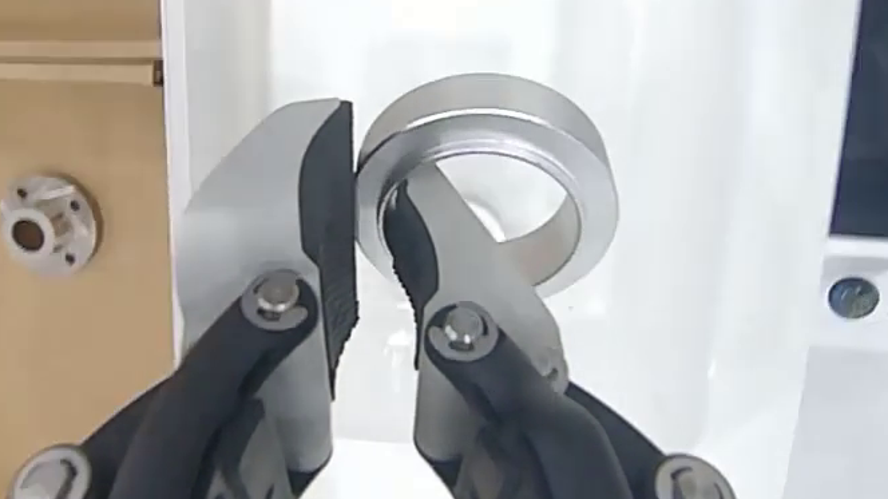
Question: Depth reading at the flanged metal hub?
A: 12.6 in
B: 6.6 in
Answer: A

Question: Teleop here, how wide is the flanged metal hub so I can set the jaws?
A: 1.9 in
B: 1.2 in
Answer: A

